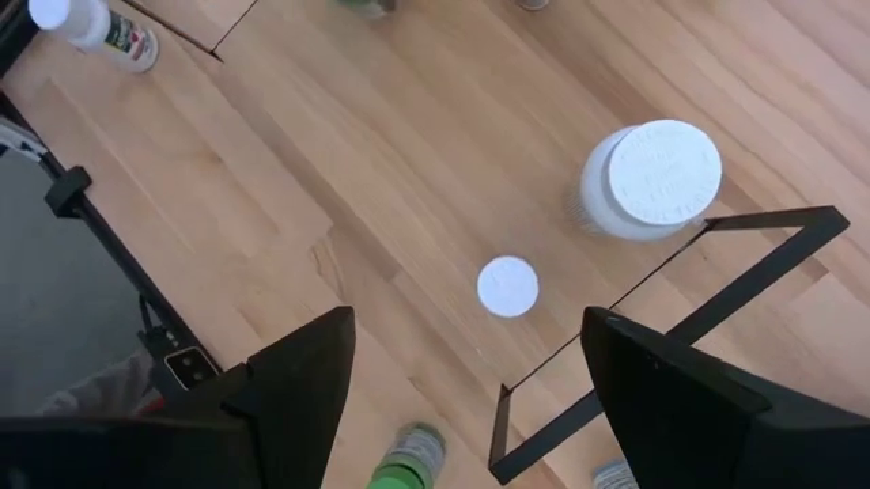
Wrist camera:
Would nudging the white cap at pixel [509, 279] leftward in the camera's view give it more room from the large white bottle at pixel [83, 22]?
no
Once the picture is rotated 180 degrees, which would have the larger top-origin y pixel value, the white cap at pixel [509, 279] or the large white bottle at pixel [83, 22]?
the large white bottle
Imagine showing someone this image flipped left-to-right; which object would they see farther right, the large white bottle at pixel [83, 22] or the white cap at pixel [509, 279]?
the large white bottle
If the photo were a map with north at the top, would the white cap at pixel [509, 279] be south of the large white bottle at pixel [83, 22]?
yes
